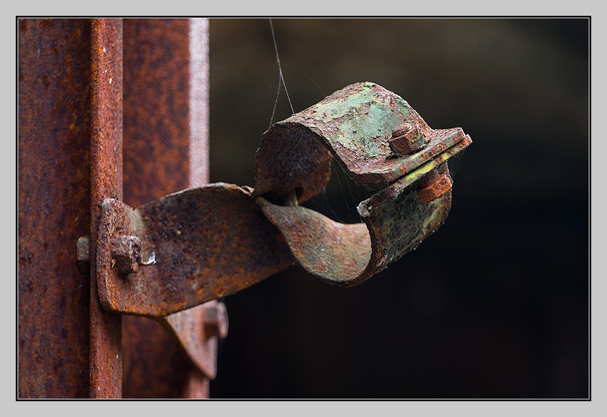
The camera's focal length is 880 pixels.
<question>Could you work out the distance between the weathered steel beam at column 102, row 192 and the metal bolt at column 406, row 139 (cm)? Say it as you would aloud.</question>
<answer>Sixteen centimetres</answer>
